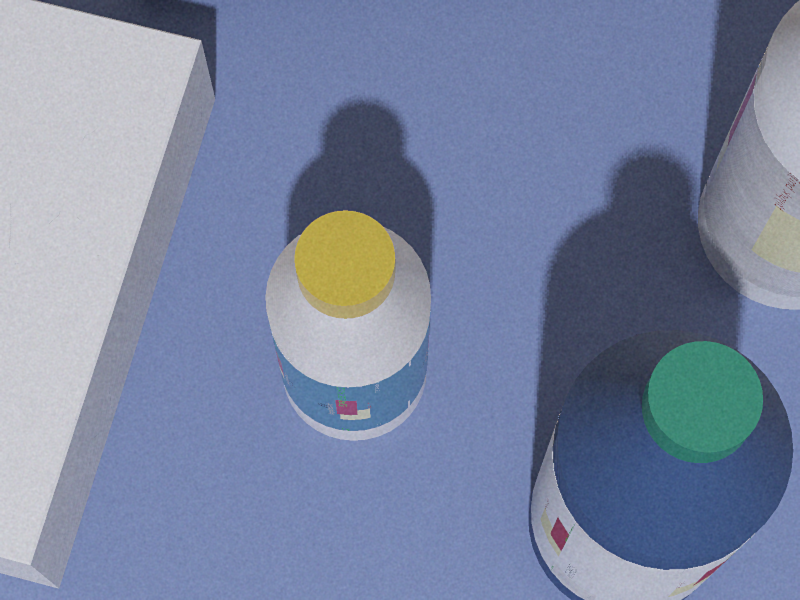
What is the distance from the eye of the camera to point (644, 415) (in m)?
0.478

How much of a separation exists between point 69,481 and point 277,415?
0.083m

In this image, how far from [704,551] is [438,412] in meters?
0.161

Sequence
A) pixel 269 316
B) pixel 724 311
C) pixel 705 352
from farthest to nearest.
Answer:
pixel 724 311
pixel 269 316
pixel 705 352

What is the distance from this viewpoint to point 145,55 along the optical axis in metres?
0.634

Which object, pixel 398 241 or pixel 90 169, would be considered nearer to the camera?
pixel 398 241

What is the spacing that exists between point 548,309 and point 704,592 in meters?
0.116

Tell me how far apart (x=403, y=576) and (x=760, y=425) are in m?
0.177

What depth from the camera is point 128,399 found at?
65.0 centimetres

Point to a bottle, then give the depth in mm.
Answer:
(350, 325), 547 mm

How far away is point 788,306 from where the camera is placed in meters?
0.658

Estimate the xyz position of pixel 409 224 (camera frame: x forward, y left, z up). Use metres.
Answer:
(0.671, -0.004, 0.028)

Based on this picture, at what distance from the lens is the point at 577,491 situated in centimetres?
51.3

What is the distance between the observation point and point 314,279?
0.532 m

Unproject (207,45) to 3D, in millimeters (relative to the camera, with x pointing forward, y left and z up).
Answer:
(693, 74, 98)

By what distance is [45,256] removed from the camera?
0.611 meters

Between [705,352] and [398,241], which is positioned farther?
[398,241]

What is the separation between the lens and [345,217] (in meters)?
0.538
